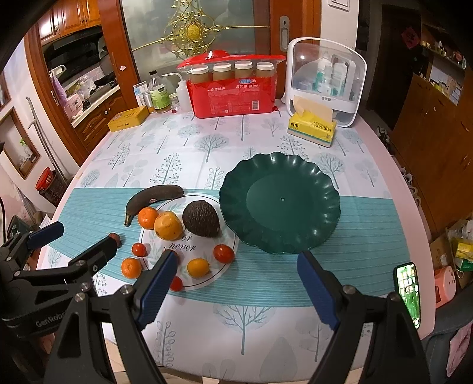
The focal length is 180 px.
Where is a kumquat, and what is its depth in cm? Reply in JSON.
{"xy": [198, 267], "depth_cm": 26.6}
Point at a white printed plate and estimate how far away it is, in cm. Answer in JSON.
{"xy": [203, 283], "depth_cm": 27.6}
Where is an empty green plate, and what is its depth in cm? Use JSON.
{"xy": [279, 203], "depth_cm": 35.0}
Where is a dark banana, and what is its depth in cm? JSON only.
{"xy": [154, 195], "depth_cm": 35.9}
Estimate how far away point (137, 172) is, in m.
0.442
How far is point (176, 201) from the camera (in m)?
0.377
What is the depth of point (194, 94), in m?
0.484
